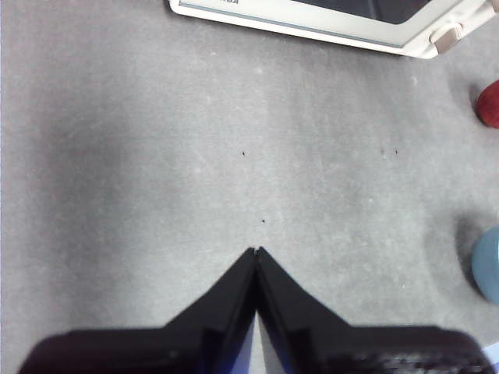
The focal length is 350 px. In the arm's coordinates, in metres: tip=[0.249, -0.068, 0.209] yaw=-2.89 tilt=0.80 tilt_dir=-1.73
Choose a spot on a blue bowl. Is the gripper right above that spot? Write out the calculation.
Blue bowl: at (486, 251)
Spot straight below the gripper: (165, 301)
Error right in the picture ≈ 0.363 m
Error up in the picture ≈ 0.061 m
Picture right, in the arm's axes = (cos(yaw), sin(yaw)) = (cos(-2.89), sin(-2.89)) = (-0.969, -0.249)
Picture up, in the arm's axes = (-sin(yaw), cos(yaw)) = (0.249, -0.969)
Move = error right × picture right + error up × picture up = 0.363 × (-0.969, -0.249) + 0.061 × (0.249, -0.969) = (-0.337, -0.149) m
Target = tip + move = (0.249, -0.068) + (-0.337, -0.149) = (-0.088, -0.217) m
Length of the move = √((-0.337)² + (-0.149)²) = 0.368 m
Lined up (within 0.02 m)? 0.368 ≥ 0.02, so no
